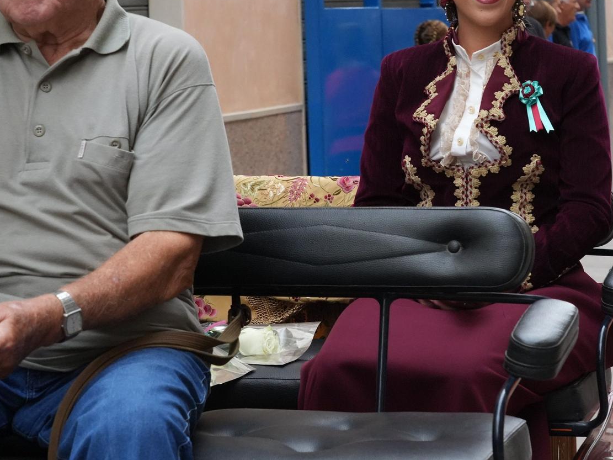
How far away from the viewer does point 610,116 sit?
1503 centimetres

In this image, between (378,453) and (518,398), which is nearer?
(378,453)

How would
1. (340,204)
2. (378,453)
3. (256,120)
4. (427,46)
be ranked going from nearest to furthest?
(378,453), (427,46), (340,204), (256,120)

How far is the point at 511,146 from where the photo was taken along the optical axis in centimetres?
392

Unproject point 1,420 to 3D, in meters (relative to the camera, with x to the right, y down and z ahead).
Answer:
(-0.66, 0.41, 3.20)

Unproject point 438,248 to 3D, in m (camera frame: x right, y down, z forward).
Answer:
(0.32, 0.04, 3.52)

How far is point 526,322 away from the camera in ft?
9.99

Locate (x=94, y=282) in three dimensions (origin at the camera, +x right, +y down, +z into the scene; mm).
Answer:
(-443, 109, 3062)

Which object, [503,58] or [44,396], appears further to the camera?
[503,58]

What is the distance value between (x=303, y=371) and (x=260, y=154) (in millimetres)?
5184

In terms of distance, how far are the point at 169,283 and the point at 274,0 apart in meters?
6.17

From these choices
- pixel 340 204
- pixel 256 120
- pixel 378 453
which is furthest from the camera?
pixel 256 120

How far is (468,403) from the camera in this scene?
3.48 metres

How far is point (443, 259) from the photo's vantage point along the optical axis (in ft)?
11.5

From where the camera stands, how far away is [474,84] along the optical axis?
13.3 ft

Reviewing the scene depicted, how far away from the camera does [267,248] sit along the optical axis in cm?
368

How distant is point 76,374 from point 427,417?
0.77 meters

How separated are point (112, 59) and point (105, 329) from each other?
62 centimetres

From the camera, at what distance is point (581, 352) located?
12.2ft

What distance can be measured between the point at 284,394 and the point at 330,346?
0.45m

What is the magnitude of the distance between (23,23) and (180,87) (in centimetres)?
39

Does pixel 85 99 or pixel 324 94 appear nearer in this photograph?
pixel 85 99

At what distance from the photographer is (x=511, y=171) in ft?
12.9
